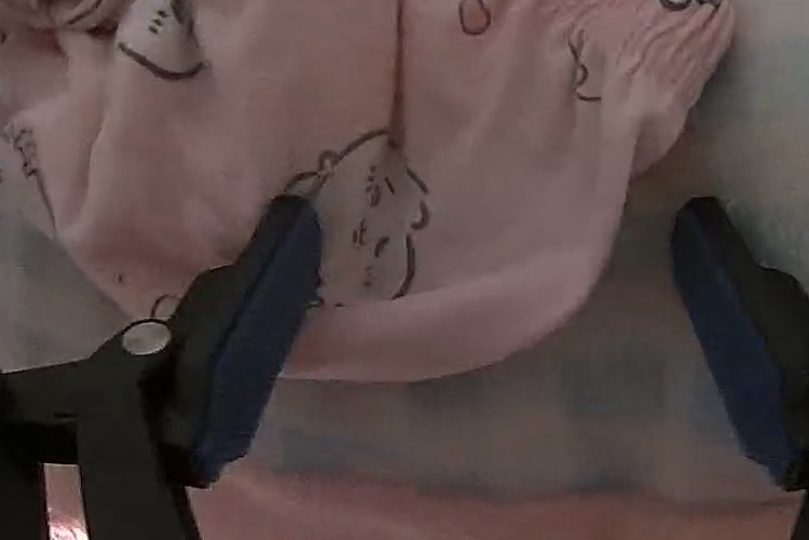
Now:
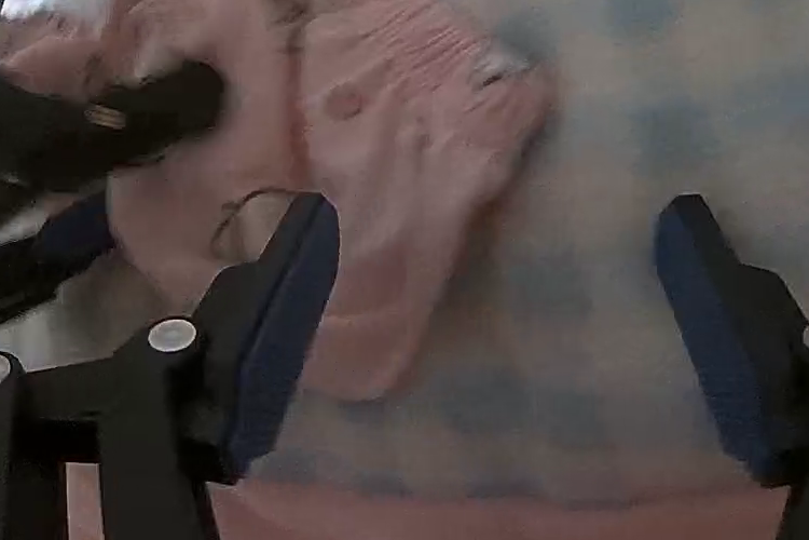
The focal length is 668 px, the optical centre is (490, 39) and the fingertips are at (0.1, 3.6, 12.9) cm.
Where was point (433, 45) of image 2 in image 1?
out of view
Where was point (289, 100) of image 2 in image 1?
[396, 2]
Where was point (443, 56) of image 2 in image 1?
out of view
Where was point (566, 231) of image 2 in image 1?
[754, 187]
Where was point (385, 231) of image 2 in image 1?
[523, 174]
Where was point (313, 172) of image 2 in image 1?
[418, 96]
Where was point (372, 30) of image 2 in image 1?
out of view
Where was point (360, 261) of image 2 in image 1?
[484, 209]
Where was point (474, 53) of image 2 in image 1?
out of view
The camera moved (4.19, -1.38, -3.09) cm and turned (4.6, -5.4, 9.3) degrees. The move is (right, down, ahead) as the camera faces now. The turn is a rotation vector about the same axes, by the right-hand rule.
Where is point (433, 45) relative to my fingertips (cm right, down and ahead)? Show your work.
In image 1: out of view, so can't triangulate
Depth by eye ≈ 15.9 cm
Right of the camera = (x - centre x) · depth / focal length = (433 - 490) · 15.9 / 668 = -1.4 cm
Down from the camera = (y - centre y) · depth / focal length = (45 - 39) · 15.9 / 668 = 0.1 cm
From the fingertips = (right, down, depth) - fingertips = (-1.4, 0.1, 15.9) - (0.1, 3.6, 12.9) = (-1.5, -3.5, 3.0) cm
Between the fingers? no
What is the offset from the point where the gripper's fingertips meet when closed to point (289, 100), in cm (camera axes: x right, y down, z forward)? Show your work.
In image 1: (396, 2)
Lens distortion: small
Corrected for the turn = (396, 2) rotated by (-4.6, 5.4, -9.3) degrees = (459, 66)
Shift in x = 459 - 289 = 170 px
Pixels from centre = 459 - 490 = -31 px
Depth = (focal length · move right - pixels from centre · move ahead) / shift = (668 · 4.19 - (-31) · (-3.09)) / 170 = (2798.92 - 95.79) / 170 = 2703.13 / 170 = 15.9 cm
Right of the camera ≈ -5.0 cm
Down from the camera ≈ 1.5 cm
From the fingertips = (right, down, depth) - fingertips = (-5.0, 1.5, 15.9) - (0.1, 3.6, 12.9) = (-5.1, -2.1, 3.0) cm
Between the fingers? no
